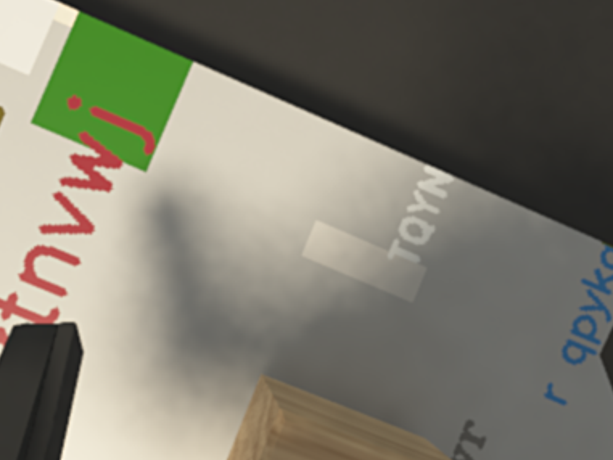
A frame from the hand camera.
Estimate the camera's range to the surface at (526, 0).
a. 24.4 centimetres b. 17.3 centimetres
b
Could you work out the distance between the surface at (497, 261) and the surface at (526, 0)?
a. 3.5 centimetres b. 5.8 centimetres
b
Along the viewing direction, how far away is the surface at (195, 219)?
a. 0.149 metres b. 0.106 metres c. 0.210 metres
a
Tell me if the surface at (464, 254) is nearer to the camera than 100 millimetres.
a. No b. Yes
a
